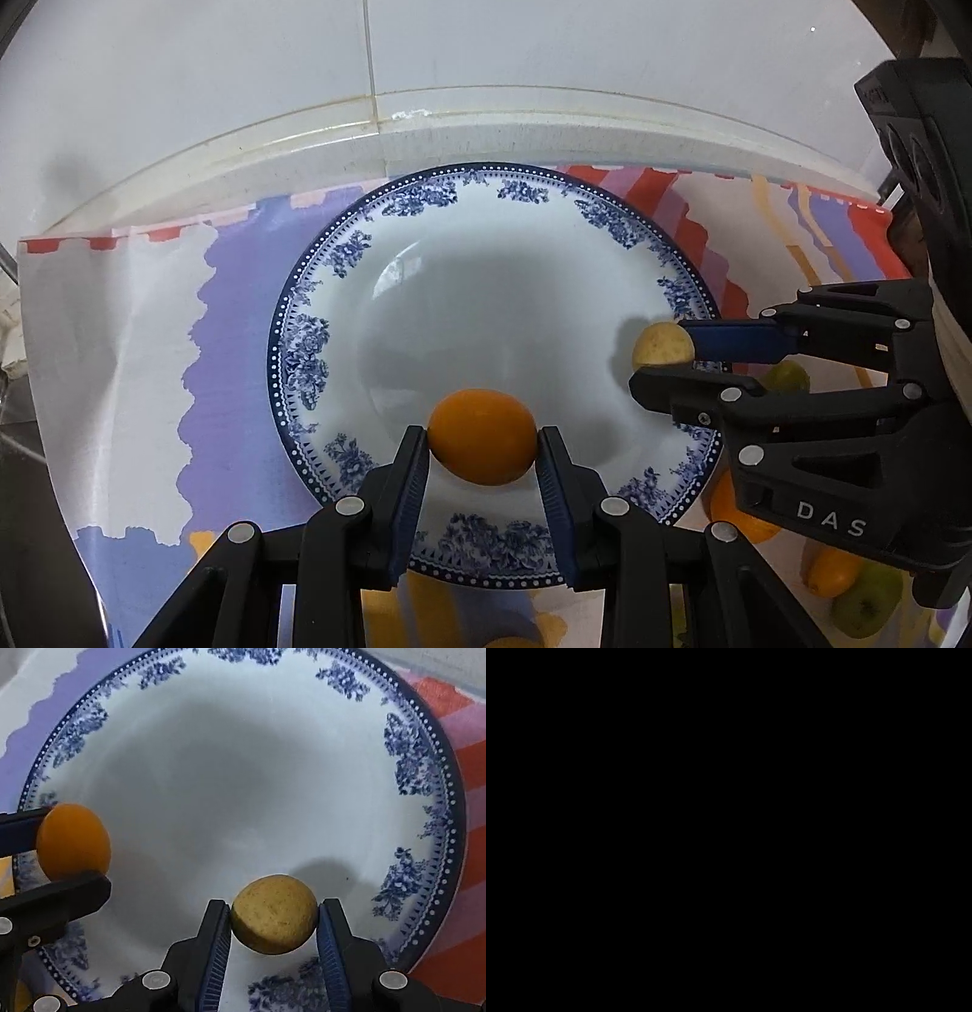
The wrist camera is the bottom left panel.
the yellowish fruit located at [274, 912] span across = 2.7 cm.
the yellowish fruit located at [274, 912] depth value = 10.8 cm.
